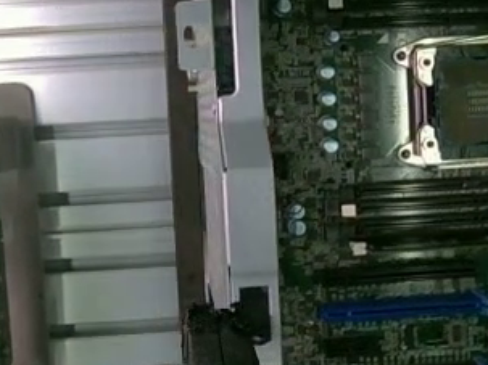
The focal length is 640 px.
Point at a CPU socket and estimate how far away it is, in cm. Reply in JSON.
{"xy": [480, 95], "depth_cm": 36.1}
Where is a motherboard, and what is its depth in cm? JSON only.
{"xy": [483, 129], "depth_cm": 36.2}
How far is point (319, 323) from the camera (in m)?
0.366
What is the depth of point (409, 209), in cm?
36.3
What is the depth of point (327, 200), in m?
0.361
